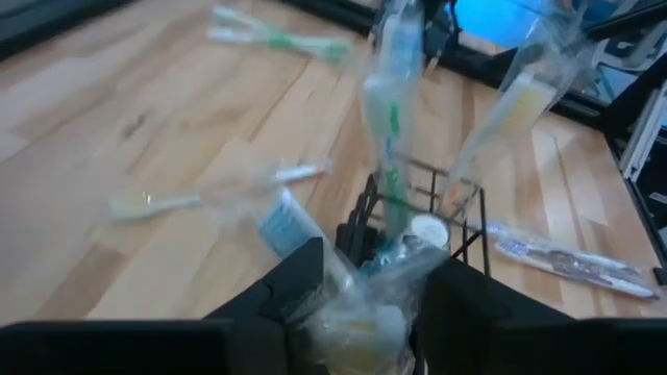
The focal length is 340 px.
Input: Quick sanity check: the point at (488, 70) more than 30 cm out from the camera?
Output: Yes.
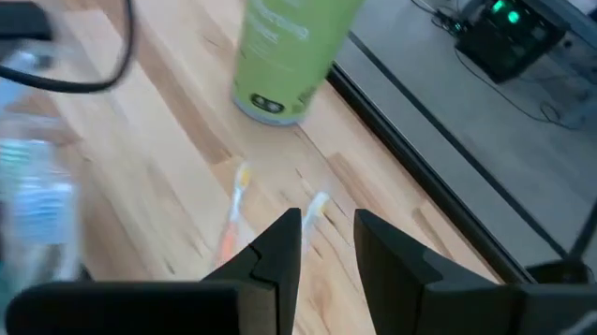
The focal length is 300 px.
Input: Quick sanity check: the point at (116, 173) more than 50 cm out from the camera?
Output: No.
